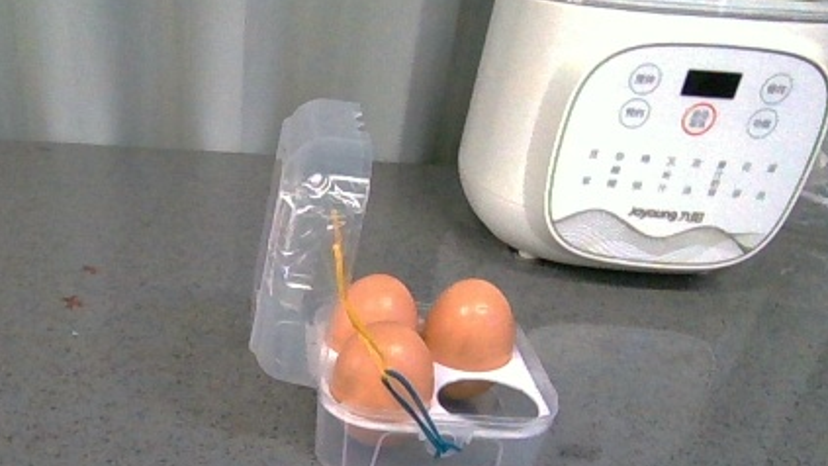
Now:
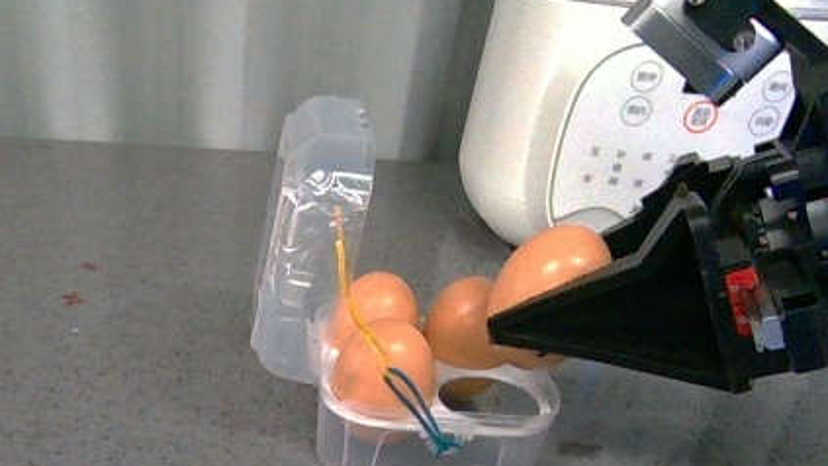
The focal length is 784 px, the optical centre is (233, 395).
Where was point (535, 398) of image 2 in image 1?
[534, 400]
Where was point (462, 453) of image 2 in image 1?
[461, 455]
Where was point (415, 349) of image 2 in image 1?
[414, 351]
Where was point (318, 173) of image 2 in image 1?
[315, 176]
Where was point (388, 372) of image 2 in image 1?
[386, 375]
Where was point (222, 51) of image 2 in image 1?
[221, 54]
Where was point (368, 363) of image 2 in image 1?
[367, 365]
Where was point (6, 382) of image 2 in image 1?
[6, 385]
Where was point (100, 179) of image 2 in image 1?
[100, 181]
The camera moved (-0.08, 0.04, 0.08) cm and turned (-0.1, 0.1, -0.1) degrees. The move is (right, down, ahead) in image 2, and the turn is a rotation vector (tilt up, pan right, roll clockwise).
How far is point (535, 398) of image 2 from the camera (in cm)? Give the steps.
In image 1: (534, 400)
Lens distortion: small
With the camera's turn undone = (534, 400) rotated by (0.1, -0.1, 0.1) degrees = (532, 399)
Disparity in x = 532 − 535 = -3 px, too small to triangulate
Depth by eye ≈ 33.0 cm
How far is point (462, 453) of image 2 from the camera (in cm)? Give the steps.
In image 1: (461, 455)
Lens distortion: small
With the camera's turn undone = (461, 455) rotated by (0.1, -0.1, 0.1) degrees = (459, 454)
Disparity in x = 459 − 462 = -3 px, too small to triangulate
Depth by eye ≈ 32.0 cm
